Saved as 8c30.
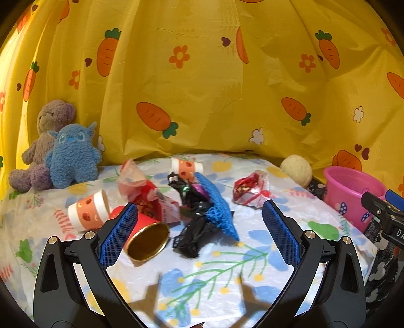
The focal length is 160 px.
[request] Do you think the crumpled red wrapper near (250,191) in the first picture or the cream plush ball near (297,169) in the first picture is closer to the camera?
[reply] The crumpled red wrapper
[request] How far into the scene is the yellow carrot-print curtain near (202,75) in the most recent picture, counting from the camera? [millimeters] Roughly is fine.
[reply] Roughly 417 mm
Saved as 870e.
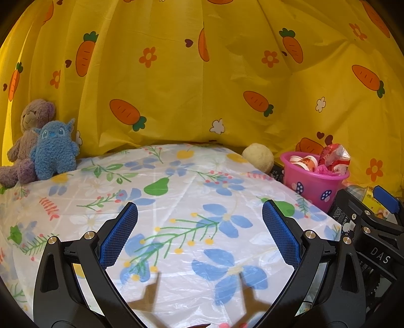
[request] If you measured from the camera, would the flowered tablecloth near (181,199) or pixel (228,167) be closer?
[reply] The flowered tablecloth near (181,199)
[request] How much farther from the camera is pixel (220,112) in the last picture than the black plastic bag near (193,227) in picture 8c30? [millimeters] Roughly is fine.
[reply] 357 mm
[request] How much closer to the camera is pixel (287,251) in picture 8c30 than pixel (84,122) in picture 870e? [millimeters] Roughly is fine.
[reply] 333 mm
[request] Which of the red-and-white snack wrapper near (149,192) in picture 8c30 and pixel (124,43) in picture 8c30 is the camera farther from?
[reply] Pixel (124,43) in picture 8c30
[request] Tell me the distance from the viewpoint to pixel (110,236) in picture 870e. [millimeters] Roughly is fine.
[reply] Roughly 66 mm
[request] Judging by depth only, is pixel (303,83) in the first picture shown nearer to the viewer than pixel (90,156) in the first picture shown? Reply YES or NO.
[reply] NO
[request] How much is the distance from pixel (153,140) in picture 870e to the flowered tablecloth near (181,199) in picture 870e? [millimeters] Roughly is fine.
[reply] Roughly 338 mm
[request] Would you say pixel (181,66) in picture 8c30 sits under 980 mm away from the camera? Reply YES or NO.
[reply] YES
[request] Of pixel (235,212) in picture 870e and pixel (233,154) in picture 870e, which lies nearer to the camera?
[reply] Pixel (235,212) in picture 870e
